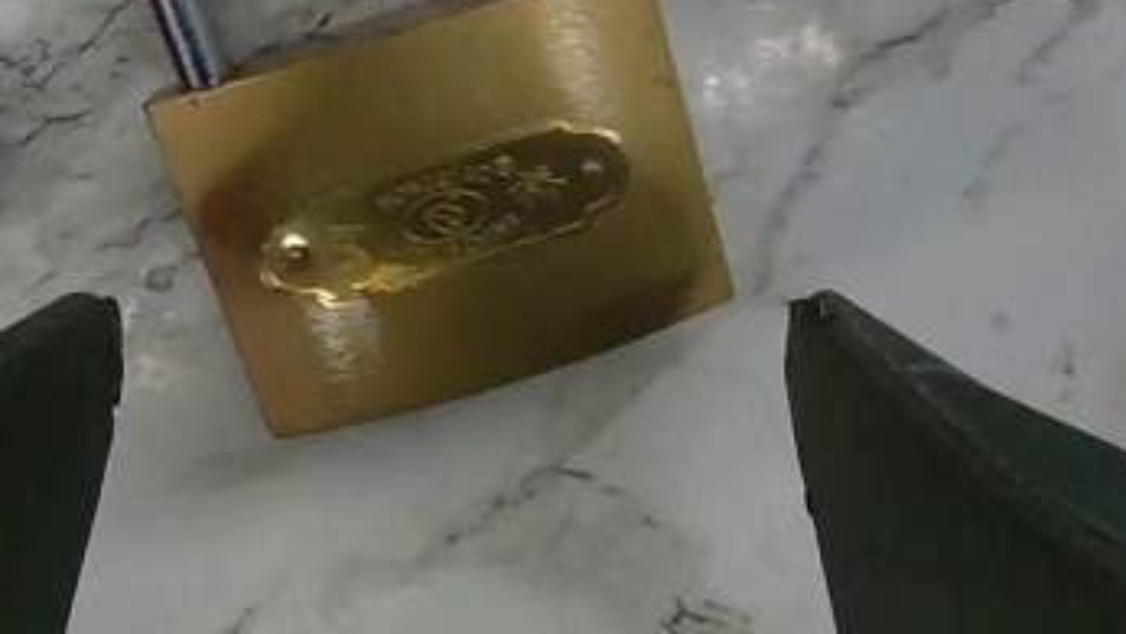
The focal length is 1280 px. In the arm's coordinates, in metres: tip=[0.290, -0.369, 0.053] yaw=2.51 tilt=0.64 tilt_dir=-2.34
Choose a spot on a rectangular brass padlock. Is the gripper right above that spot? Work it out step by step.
Rectangular brass padlock: at (447, 190)
Going straight down, the gripper lands at: (441, 268)
Gap right in the image ≈ 0.001 m
Gap up in the image ≈ 0.012 m
Image right, in the arm's axes = (cos(yaw), sin(yaw)) = (cos(2.51), sin(2.51)) = (-0.807, 0.590)
Image up, in the arm's axes = (-sin(yaw), cos(yaw)) = (-0.590, -0.807)
Move = gap right × image right + gap up × image up = 0.001 × (-0.807, 0.590) + 0.012 × (-0.590, -0.807) = (-0.008, -0.009) m
New position = tip + move = (0.290, -0.369) + (-0.008, -0.009) = (0.282, -0.378) m
Length of the move = √((-0.008)² + (-0.009)²) = 0.012 m
Lined up (within 0.02 m)? 0.012 < 0.02, so yes
